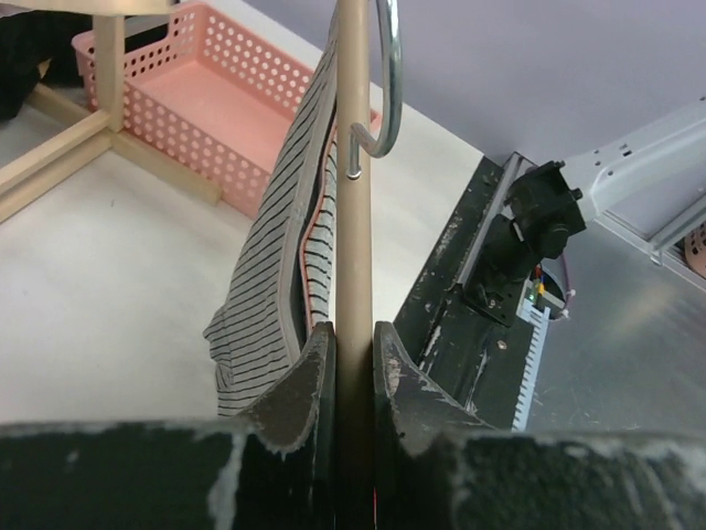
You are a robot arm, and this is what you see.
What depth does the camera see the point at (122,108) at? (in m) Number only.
0.50
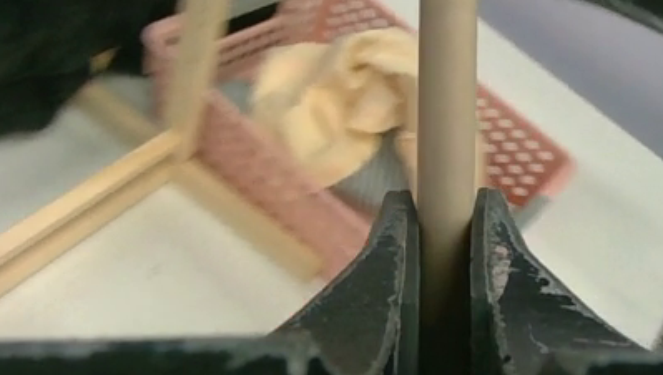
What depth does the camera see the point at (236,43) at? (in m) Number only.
0.62
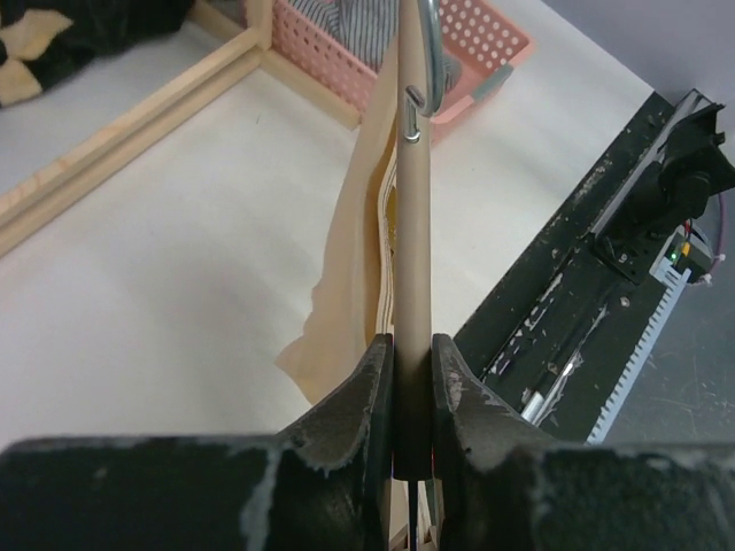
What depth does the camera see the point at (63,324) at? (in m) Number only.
0.42
